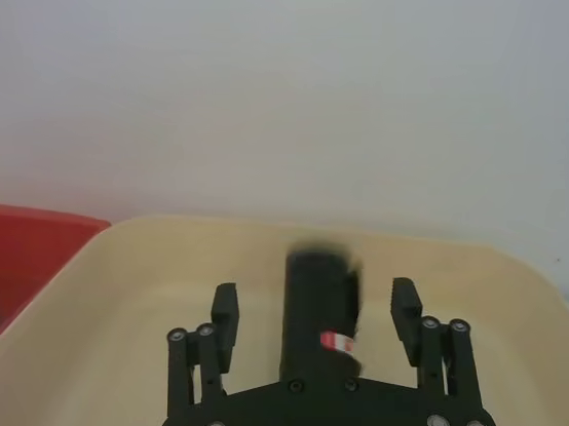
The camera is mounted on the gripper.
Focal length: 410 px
the surface at x=36, y=410 camera depth	10.4 inches
the surface at x=511, y=164 camera depth	14.3 inches
the surface at x=263, y=52 z distance from camera	13.3 inches
the surface at x=272, y=361 depth estimate	12.8 inches
